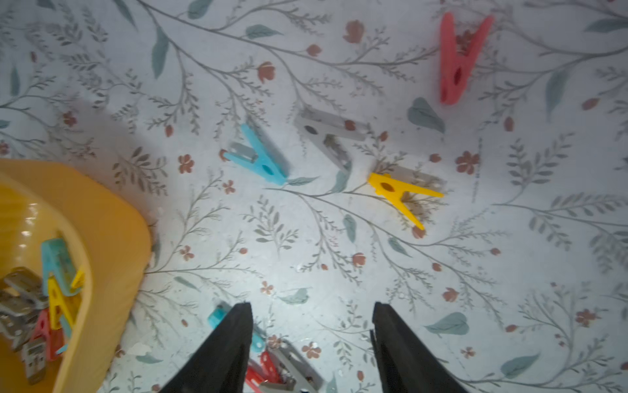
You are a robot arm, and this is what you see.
When the teal-blue plastic clothespin at (57, 265) and the red clothespin at (456, 64) are compared, the object closer to the robot's fingertips is the red clothespin.
Relative to the teal-blue plastic clothespin at (57, 265), the grey clothespin at (321, 133) is on the right in the image.
Considering only the image's vertical axis, the way the teal-blue plastic clothespin at (57, 265) lies from the grey clothespin at (321, 133) is down.
